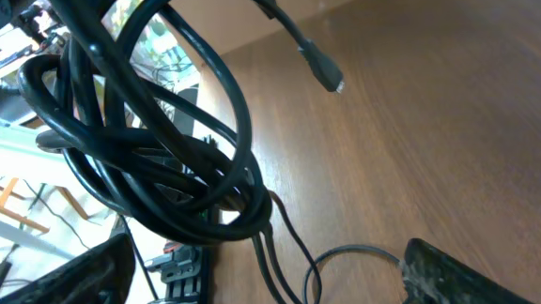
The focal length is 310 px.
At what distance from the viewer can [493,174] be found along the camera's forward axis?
40.1 centimetres

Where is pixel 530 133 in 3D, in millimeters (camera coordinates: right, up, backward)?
(360, 25, -416)

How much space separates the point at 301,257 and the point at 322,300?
64 millimetres

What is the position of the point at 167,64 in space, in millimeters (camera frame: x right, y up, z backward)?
(-886, 758, -2609)

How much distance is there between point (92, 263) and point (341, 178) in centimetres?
44.0

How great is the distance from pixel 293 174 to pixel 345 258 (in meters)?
0.170

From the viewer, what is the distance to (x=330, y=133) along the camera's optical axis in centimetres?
55.3

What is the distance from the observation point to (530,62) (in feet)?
1.598

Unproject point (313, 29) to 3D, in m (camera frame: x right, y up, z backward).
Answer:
(0.114, 0.327, -0.803)

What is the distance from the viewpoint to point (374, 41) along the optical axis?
2.210 ft

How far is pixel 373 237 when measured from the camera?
41.0 centimetres

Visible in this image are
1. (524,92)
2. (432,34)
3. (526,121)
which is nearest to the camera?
(526,121)

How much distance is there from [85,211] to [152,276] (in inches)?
75.98

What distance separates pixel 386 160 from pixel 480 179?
0.408ft

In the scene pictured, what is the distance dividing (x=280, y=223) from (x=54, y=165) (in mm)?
316

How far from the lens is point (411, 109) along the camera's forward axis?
0.520 m

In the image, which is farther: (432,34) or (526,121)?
(432,34)

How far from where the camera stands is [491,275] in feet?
1.105

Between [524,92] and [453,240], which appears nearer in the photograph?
[453,240]

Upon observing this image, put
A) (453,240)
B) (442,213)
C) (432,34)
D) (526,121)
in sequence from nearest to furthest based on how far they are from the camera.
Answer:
(453,240), (442,213), (526,121), (432,34)

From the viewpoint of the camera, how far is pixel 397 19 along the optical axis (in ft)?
2.276

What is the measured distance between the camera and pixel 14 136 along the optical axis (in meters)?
0.368

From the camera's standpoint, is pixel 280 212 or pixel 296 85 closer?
pixel 280 212
